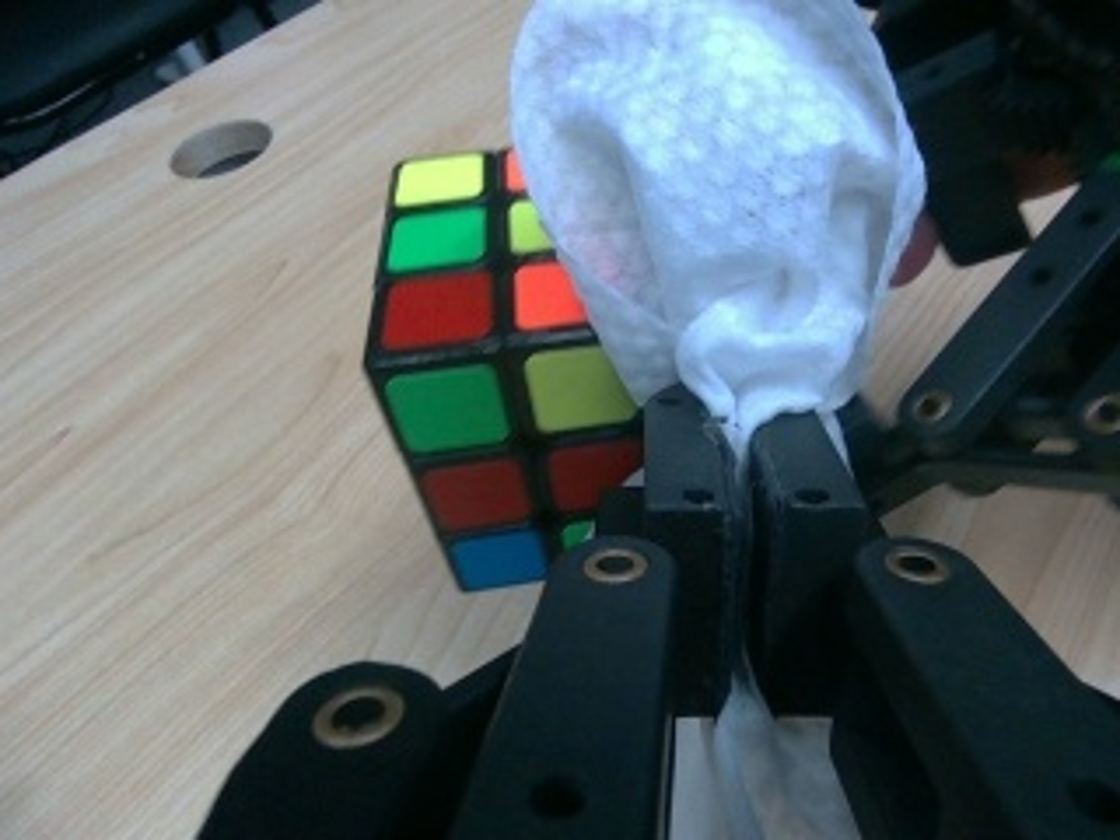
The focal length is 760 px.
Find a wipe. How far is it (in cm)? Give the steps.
Position in the image: (715, 141)
Opposite edges: (547, 227), (911, 227)
Apparent size = 911 - 547 = 364 px
Actual size ~ 4.6 cm
Depth = focal length * actual size / apparent size = 760 * 4.6 / 364 = 9.6 cm
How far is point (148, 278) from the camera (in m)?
0.31
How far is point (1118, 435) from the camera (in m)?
0.09
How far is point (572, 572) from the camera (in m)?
0.07
